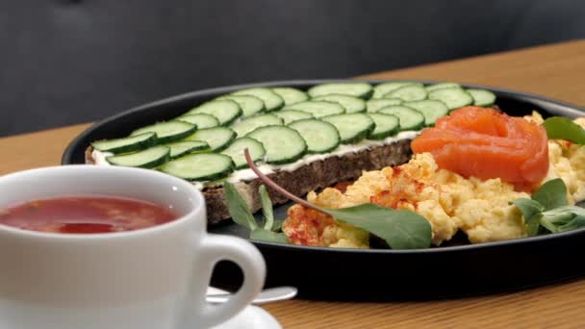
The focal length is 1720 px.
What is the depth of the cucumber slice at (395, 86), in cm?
123.7
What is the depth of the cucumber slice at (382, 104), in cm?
118.8
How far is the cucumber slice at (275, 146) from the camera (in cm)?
107.9
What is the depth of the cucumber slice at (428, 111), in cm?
117.3
